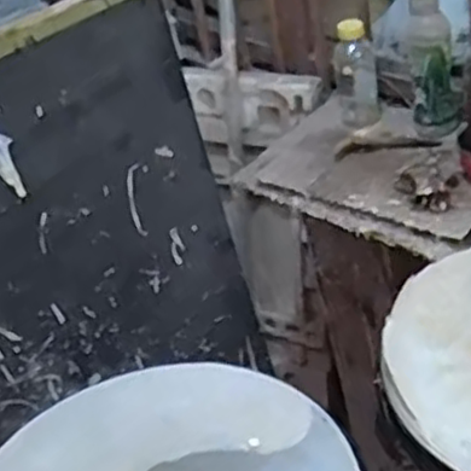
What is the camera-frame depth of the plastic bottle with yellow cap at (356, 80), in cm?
135.2
